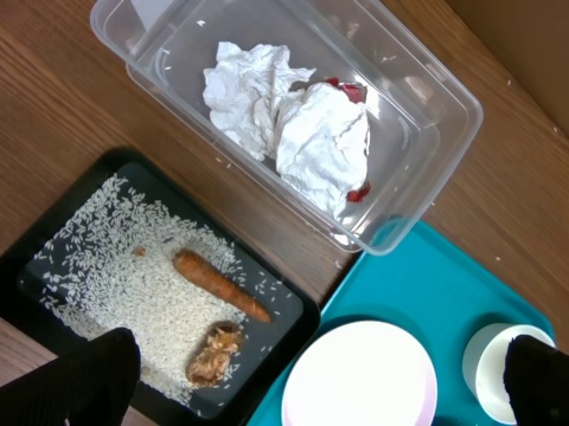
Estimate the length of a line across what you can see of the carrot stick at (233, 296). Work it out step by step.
Physical size ≈ 12.0 cm
Opposite edges: (176, 254), (267, 322)
Size in pixels = √((267 - 176)² + (322 - 254)²) = 114 px
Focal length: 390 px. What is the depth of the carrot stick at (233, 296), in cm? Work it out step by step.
Depth = focal length × physical size / size in pixels = 390 × 12.0 / 114 = 41.1 cm
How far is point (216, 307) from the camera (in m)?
0.410
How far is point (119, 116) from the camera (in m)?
0.388
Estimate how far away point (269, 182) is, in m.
0.427
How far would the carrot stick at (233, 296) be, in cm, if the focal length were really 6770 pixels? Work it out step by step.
Depth = focal length × physical size / size in pixels = 6770 × 12.0 / 114 = 712.6 cm
